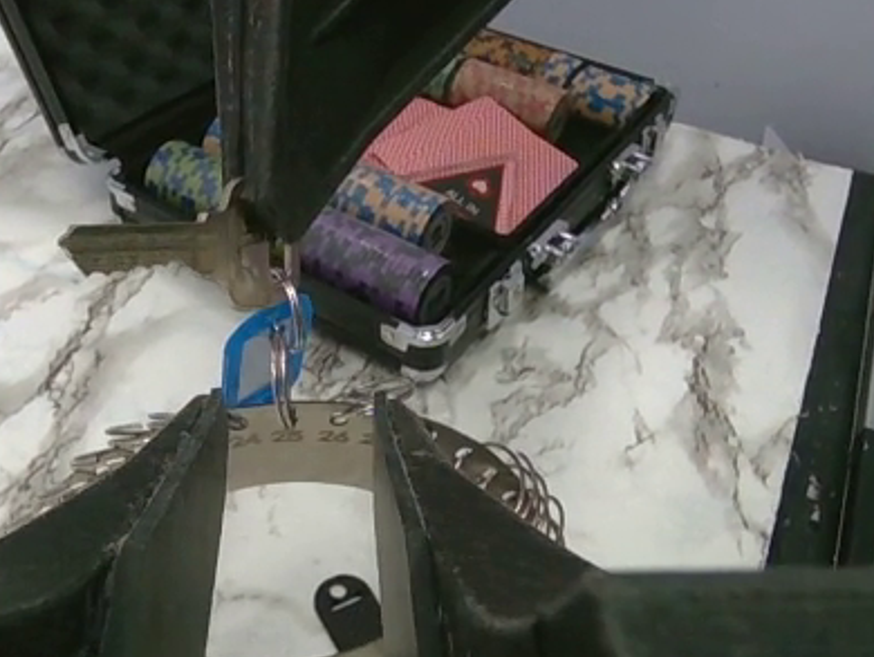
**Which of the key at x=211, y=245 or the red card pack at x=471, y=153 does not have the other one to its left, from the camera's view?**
the key

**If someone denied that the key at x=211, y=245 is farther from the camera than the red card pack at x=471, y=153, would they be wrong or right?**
right

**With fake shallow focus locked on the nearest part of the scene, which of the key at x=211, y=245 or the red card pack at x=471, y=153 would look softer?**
the red card pack

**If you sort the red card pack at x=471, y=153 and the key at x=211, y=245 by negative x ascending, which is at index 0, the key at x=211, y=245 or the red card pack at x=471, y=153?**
the red card pack

